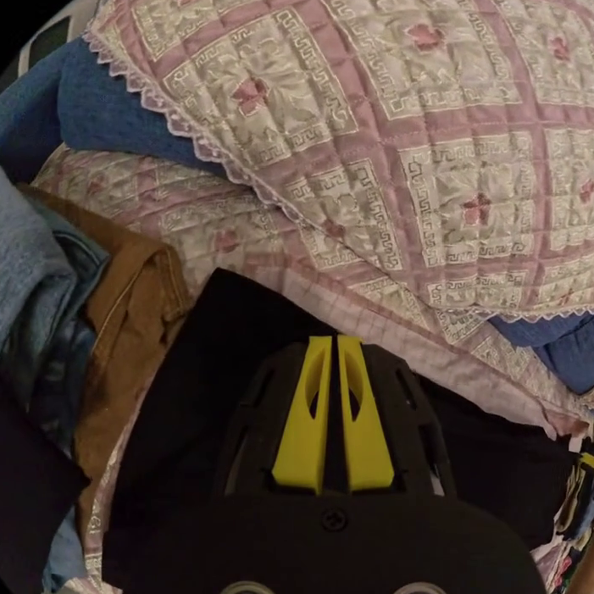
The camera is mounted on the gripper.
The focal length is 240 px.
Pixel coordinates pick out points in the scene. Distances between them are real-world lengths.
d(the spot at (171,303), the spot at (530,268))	0.577 metres
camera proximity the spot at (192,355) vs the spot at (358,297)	the spot at (192,355)
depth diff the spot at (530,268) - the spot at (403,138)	0.038 metres
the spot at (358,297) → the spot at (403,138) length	0.266 metres
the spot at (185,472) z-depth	0.242 metres
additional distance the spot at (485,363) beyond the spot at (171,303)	0.151 metres
